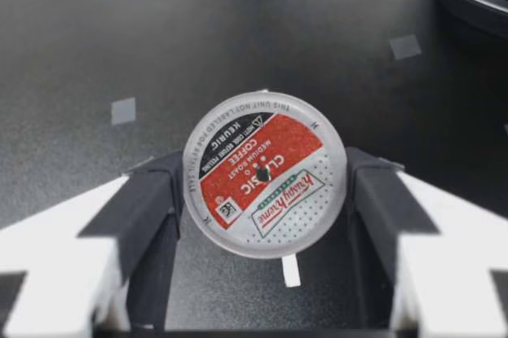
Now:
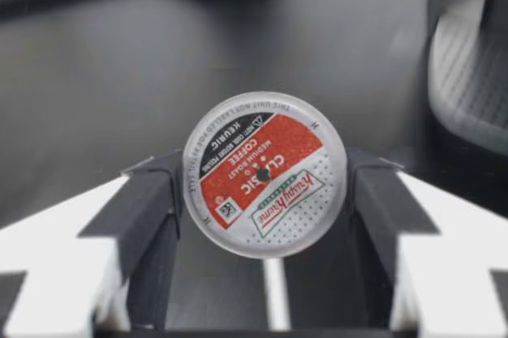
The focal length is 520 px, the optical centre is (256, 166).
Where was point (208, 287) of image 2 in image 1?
hidden
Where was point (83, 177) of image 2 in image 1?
[65, 76]
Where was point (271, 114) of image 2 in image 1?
moved
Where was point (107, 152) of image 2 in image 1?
[89, 49]
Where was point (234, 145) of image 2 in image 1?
moved
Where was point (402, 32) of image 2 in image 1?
out of view
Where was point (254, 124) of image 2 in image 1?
moved
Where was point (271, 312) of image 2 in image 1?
hidden
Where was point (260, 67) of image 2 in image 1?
out of view
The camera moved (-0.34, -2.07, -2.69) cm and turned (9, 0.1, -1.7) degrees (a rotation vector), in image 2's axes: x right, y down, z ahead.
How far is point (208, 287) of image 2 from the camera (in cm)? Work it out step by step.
Match in image 1: hidden, so can't triangulate
Depth ≈ 37.5 cm
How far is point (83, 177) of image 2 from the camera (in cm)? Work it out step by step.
Match in image 1: (65, 76)
Lens distortion: small
Without the rotation = (65, 76) rotated by (-9, -0.1, 1.7) degrees = (68, 153)
Disparity in y = 153 - 177 = -24 px
Pixels from centre = 153 - 166 = -13 px
Depth = (focal length * move down - pixels from centre * move ahead) / disparity = (520 * (-2.07) - (-13) * (-2.69)) / (-24) = (-1076.4 - 34.97) / (-24) = -1111.37 / (-24) = 46.3 cm
